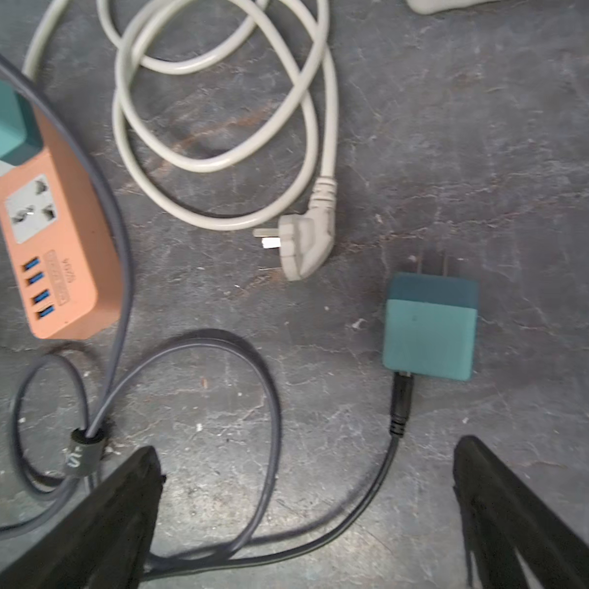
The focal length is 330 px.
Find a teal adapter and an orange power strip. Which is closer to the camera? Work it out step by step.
Teal adapter: at (431, 303), depth ≈ 15.9 cm
Orange power strip: at (61, 248), depth ≈ 20.2 cm
Comparison: 15.9 < 20.2
Answer: teal adapter
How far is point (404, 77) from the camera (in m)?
0.206
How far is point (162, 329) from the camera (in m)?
0.216
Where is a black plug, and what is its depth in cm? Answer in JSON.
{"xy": [401, 401], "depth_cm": 17.6}
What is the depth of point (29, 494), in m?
0.211
